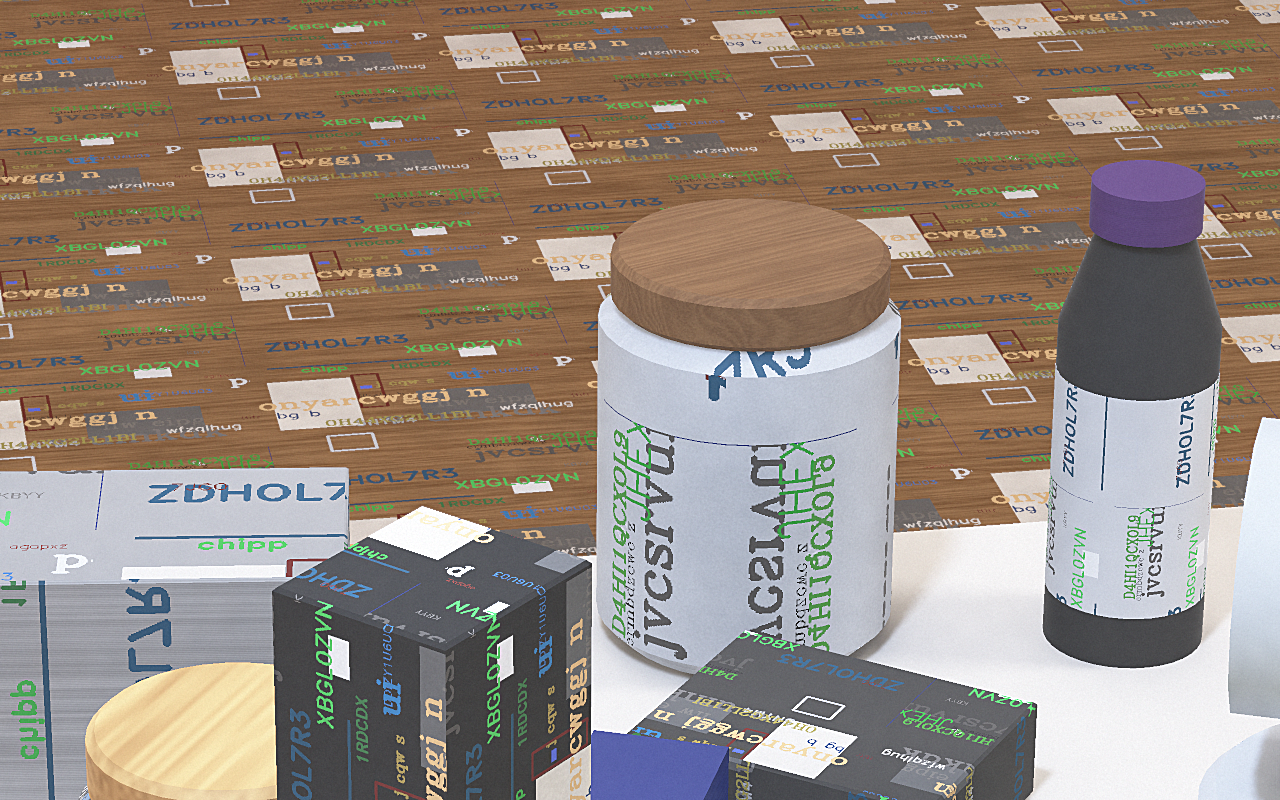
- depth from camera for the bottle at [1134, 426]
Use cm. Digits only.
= 123
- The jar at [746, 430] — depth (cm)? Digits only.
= 121
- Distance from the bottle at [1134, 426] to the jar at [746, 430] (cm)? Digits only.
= 10
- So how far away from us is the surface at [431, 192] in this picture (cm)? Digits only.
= 332
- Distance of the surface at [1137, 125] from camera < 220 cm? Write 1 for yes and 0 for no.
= 0
